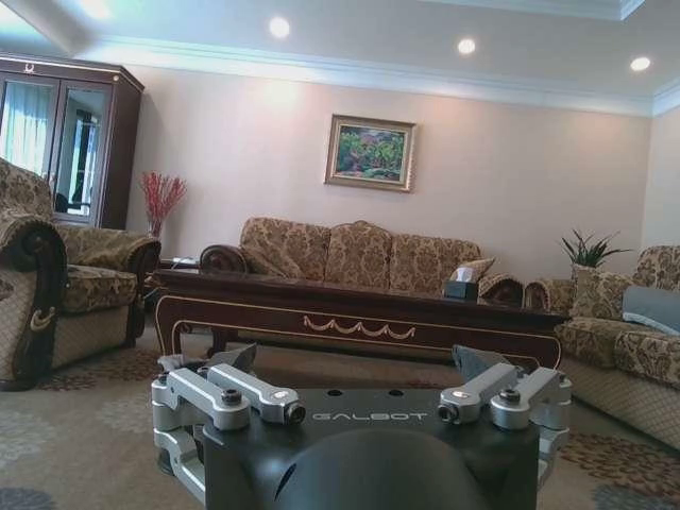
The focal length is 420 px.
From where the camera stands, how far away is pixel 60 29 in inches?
142.43

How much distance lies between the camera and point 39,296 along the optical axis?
157.0cm

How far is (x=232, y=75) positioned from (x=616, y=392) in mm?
3735

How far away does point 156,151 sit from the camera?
12.451 ft

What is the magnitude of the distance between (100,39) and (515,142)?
394.1 centimetres

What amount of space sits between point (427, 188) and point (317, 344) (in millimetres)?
1894

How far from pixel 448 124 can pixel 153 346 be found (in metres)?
3.054

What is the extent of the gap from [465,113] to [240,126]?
206.7 centimetres

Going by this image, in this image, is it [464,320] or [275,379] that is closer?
[464,320]

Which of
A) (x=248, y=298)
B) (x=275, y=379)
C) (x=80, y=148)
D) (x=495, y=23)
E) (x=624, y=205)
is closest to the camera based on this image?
(x=248, y=298)

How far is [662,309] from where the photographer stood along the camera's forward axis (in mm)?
2009

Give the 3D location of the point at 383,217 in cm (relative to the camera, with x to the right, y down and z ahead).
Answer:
(43.6, -36.2, 377.6)

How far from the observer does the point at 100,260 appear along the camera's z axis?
2.219m

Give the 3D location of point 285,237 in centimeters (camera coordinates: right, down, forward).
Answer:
(-41.2, -16.4, 346.3)

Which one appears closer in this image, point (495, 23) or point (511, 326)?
point (511, 326)

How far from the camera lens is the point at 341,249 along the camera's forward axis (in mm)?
3465

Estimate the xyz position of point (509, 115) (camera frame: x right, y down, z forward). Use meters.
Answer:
(1.602, -1.303, 3.795)

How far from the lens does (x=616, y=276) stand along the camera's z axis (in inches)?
97.05

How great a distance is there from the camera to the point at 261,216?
3.778 meters

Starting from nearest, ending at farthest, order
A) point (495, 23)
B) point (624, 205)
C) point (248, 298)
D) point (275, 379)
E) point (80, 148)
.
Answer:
point (248, 298) < point (275, 379) < point (495, 23) < point (80, 148) < point (624, 205)

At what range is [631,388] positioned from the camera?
1787 mm

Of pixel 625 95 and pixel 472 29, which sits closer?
pixel 472 29

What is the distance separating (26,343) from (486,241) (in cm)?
338.5
